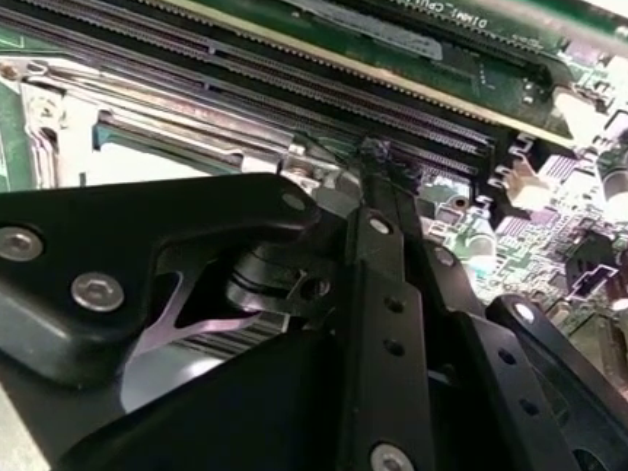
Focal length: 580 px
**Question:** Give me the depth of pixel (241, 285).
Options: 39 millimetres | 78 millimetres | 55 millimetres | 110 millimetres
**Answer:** 110 millimetres

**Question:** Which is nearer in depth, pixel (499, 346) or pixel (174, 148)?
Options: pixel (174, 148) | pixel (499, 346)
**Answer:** pixel (499, 346)

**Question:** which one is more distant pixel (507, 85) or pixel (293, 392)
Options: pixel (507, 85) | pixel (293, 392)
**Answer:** pixel (507, 85)

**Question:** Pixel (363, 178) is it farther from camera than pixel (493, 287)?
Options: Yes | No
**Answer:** No

